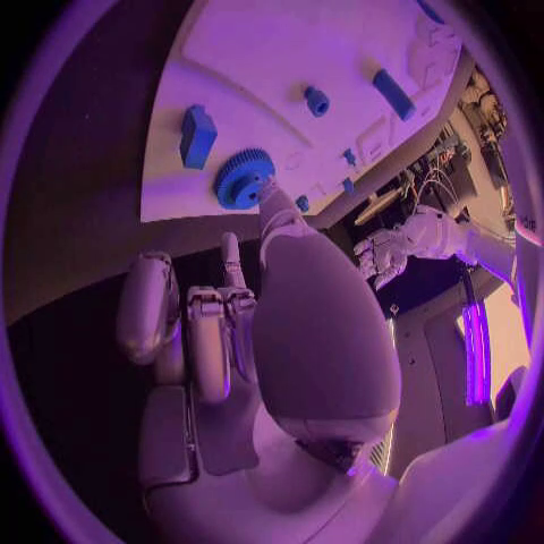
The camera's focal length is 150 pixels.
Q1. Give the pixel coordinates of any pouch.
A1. no pouch in this image

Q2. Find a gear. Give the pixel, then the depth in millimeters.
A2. column 243, row 178, 119 mm

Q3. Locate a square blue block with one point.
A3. column 195, row 135

